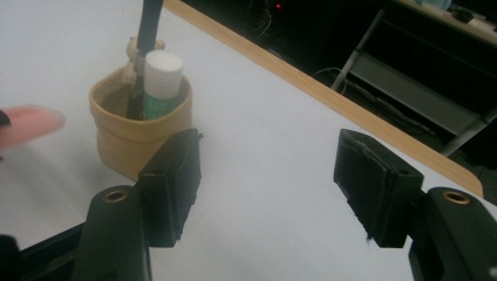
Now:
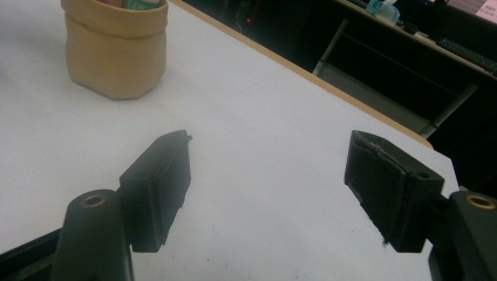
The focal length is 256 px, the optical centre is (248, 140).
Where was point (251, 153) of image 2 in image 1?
[275, 235]
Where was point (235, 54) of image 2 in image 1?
[261, 92]
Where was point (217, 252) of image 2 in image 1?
out of view
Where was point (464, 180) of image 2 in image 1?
out of view
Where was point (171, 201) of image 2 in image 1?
on the gripper
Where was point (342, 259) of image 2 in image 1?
out of view
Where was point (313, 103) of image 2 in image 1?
hidden
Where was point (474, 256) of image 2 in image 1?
on the gripper
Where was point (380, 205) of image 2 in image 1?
on the gripper
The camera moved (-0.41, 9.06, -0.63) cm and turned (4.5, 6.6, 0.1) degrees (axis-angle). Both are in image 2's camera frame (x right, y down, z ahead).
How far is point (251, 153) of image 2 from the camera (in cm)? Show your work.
In image 1: (275, 235)
Lens distortion: small
Corrected for the turn = (275, 235) rotated by (-4.5, -6.6, -0.1) degrees = (246, 258)
Parallax in y = 258 - 153 = 105 px
Pixels from centre = 258 - 140 = 118 px
Depth = (focal length * move down - pixels from centre * move ahead) / parallax = (256 * 9.06 - 118 * (-0.63)) / 105 = (2319.36 - (-74.34)) / 105 = 2393.7 / 105 = 22.8 cm
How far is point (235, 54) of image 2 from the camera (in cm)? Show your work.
In image 1: (261, 92)
Lens distortion: small
Corrected for the turn = (261, 92) rotated by (-4.5, -6.6, -0.1) degrees = (231, 113)
Parallax in y = 113 - 54 = 59 px
Pixels from centre = 113 - 140 = -27 px
Depth = (focal length * move down - pixels from centre * move ahead) / parallax = (256 * 9.06 - (-27) * (-0.63)) / 59 = (2319.36 - 17.01) / 59 = 2302.35 / 59 = 39.0 cm
